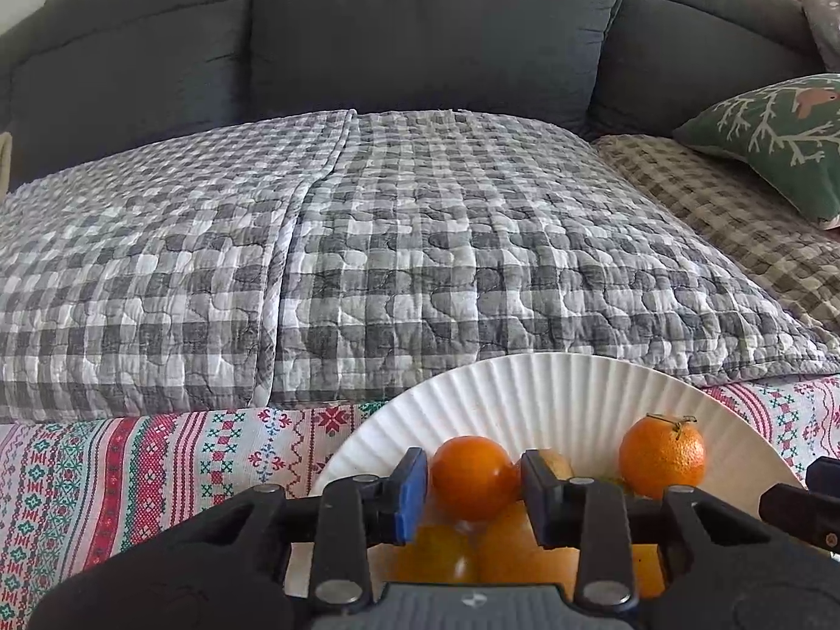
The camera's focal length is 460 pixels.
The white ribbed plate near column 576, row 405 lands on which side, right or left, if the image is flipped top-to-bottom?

Right.

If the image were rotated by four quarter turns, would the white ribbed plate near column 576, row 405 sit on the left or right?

Right.

